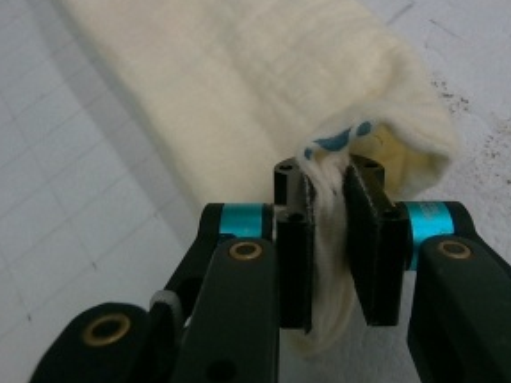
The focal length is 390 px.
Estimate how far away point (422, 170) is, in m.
0.096
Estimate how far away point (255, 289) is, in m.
0.058
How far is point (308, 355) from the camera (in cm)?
8.8
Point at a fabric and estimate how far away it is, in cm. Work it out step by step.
Position in the image: (264, 72)
Endpoints: (168, 161), (367, 11)
Apparent size = sqrt((367 - 168)**2 + (161 - 11)**2) = 249 px
Physical size ~ 8.5 cm
Distance = focal length * physical size / apparent size = 390 * 8.5 / 249 = 13.3 cm
